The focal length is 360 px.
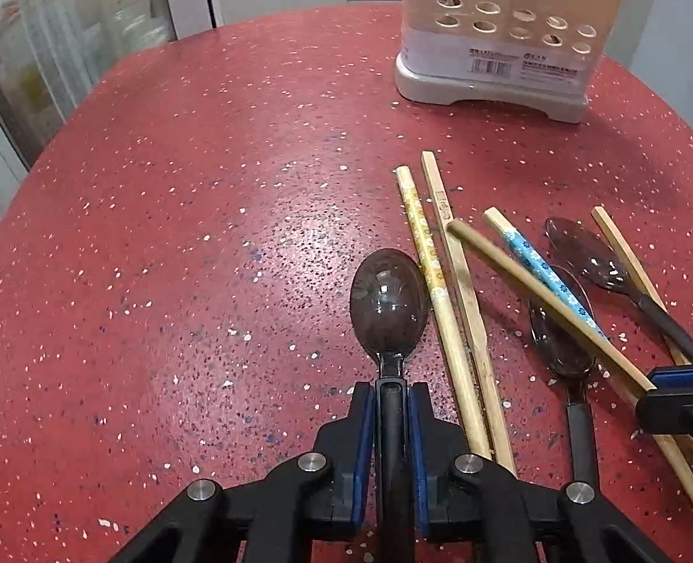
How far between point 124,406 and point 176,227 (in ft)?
0.328

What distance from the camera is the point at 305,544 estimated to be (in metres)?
0.060

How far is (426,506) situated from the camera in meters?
0.066

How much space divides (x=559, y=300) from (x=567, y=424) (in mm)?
49

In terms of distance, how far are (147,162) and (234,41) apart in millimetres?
264

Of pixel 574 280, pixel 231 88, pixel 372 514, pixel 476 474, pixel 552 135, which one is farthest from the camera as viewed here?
pixel 231 88

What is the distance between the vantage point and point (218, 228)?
180 mm

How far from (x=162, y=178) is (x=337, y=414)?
7.54 inches

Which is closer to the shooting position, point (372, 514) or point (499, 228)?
point (372, 514)

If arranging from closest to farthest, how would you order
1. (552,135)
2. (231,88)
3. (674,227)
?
(674,227) → (552,135) → (231,88)

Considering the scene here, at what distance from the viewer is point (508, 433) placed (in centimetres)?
11.3

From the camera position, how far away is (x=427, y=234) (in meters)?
0.157

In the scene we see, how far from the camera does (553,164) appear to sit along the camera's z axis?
19.2cm

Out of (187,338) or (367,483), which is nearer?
(367,483)

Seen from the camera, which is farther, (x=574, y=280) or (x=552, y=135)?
(x=552, y=135)

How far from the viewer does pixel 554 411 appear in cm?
11.5

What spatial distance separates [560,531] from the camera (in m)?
0.052

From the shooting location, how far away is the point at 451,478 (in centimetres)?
7.1

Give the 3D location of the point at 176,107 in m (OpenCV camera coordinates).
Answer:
(-0.160, -0.159, 0.275)

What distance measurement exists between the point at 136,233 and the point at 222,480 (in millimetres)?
148

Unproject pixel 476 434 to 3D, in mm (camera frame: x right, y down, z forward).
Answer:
(43, 52, 109)

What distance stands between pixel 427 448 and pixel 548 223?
0.128 metres

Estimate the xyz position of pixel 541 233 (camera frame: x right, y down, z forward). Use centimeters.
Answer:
(9.8, -2.6, 16.2)
